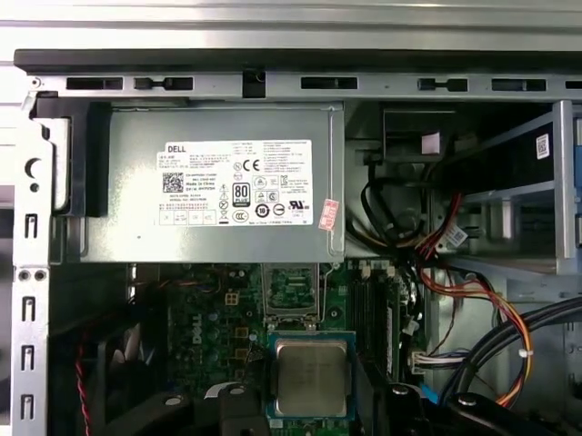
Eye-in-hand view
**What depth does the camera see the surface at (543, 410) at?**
32.8 cm

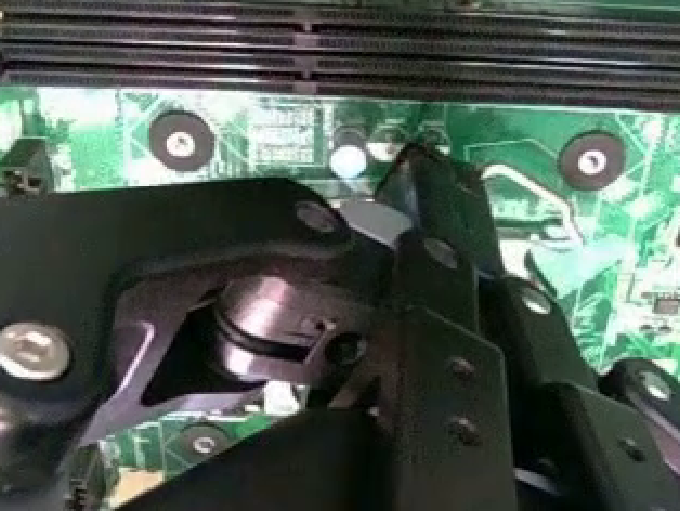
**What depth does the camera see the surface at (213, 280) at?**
10.1 cm

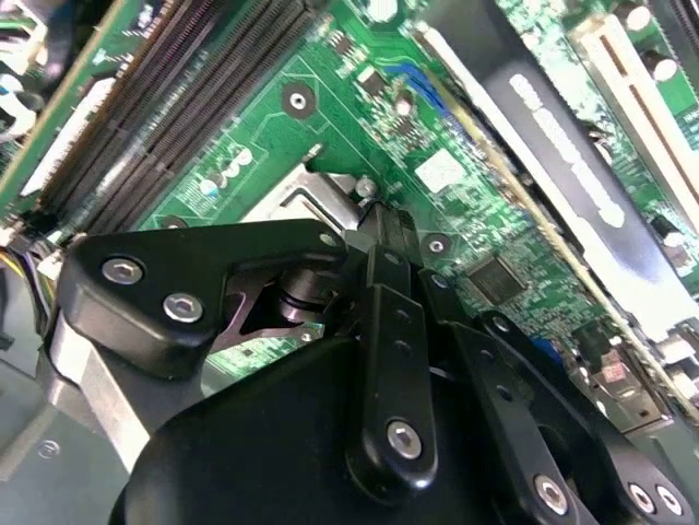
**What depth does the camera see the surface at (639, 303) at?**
9.4 cm

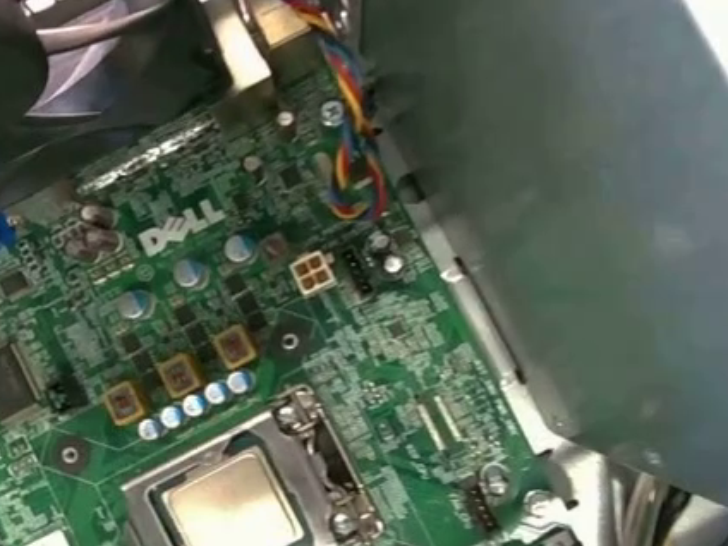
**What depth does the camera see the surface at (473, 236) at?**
18.9 cm

